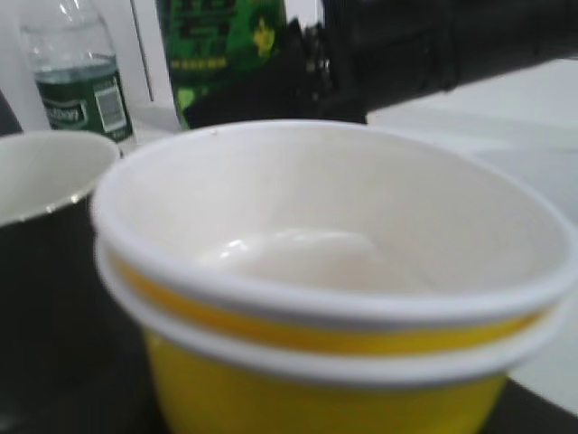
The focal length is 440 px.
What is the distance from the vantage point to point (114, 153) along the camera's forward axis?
0.593 ft

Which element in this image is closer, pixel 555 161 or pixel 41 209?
pixel 41 209

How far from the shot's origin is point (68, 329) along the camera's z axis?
0.507ft

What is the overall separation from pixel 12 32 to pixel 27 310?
1.095 feet

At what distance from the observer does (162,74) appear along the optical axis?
0.53m

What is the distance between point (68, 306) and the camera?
153mm

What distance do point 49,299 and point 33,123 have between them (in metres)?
0.33

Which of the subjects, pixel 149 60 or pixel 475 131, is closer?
pixel 475 131

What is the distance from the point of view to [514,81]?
1.709 feet

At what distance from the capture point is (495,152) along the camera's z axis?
1.191 feet

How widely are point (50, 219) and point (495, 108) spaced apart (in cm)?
43.3

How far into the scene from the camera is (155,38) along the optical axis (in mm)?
513

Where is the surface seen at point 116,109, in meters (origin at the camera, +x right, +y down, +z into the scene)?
(-0.131, -0.070, 0.341)

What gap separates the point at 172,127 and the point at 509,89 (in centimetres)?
37.0

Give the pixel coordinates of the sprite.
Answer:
(226, 45)

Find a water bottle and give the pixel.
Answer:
(78, 72)

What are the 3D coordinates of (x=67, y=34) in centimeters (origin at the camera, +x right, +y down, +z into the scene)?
(-15.3, -11.5, 30.9)

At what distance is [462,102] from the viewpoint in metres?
0.47

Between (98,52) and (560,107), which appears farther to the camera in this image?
(560,107)
